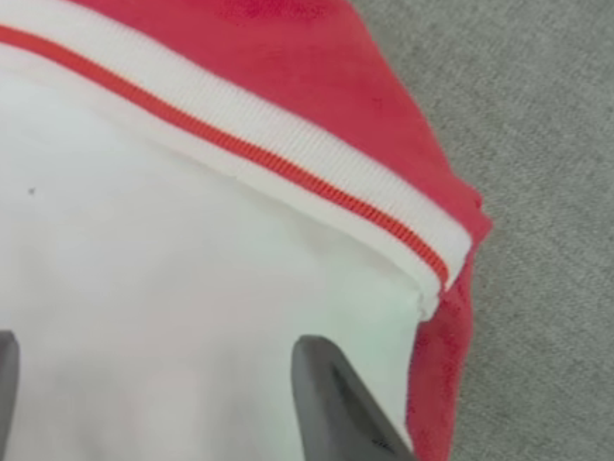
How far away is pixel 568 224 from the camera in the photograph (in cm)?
18.1

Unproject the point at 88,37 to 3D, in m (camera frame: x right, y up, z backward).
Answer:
(-0.042, 0.038, -0.132)

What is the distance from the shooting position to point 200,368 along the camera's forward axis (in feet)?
0.392

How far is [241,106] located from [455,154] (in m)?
0.062

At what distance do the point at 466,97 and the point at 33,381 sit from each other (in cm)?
12.2

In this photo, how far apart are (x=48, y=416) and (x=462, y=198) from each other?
9.0cm

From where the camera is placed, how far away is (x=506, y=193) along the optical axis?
179 millimetres

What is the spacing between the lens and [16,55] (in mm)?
128

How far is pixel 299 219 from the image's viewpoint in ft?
0.448

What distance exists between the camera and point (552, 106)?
0.186 metres

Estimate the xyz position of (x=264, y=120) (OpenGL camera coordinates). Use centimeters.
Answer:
(-0.9, 2.1, -13.6)

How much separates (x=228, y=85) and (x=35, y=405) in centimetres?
7.1

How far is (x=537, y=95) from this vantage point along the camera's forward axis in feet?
0.607

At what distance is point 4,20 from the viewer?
0.128m

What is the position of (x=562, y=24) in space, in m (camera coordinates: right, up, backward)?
(0.060, 0.050, -0.191)

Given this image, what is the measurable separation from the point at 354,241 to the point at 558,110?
0.075 m

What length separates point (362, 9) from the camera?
17.7 centimetres
